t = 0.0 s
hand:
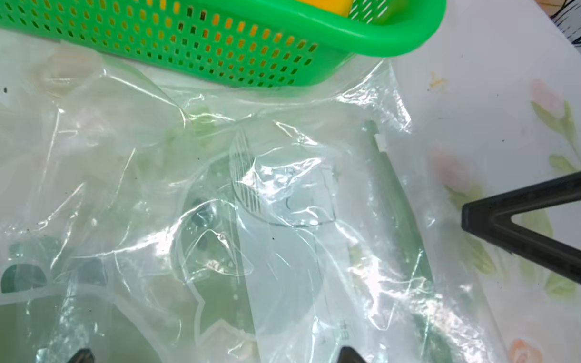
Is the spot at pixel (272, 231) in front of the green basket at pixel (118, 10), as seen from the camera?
No
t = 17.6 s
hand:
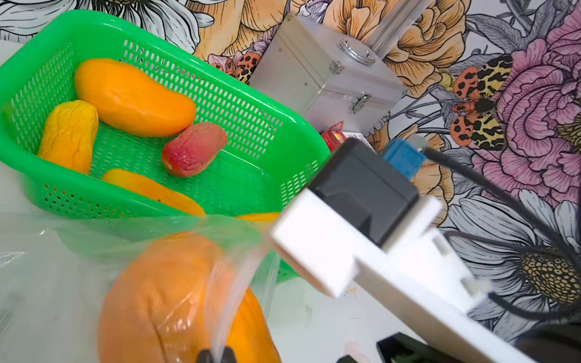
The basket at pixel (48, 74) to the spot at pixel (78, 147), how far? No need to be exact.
Roughly 8 cm
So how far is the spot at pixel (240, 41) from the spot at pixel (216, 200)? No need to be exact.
Roughly 32 cm
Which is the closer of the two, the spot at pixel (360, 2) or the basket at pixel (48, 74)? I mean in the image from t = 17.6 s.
The basket at pixel (48, 74)
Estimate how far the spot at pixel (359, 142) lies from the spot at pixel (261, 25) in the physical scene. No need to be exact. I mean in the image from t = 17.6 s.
Roughly 54 cm
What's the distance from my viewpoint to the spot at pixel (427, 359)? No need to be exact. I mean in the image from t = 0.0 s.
Roughly 23 cm
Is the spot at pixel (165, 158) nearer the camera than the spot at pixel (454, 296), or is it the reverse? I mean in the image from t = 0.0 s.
The spot at pixel (165, 158)
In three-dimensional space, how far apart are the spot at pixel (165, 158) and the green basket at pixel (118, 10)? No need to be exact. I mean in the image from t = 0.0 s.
Roughly 9 cm
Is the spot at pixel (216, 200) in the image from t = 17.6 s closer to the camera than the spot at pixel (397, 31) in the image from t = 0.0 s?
No
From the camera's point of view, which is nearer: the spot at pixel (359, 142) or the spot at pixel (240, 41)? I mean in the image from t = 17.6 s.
The spot at pixel (359, 142)
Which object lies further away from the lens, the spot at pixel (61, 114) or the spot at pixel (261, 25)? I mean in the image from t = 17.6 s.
The spot at pixel (261, 25)
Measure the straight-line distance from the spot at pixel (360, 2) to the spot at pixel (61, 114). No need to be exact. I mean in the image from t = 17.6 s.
Roughly 61 cm
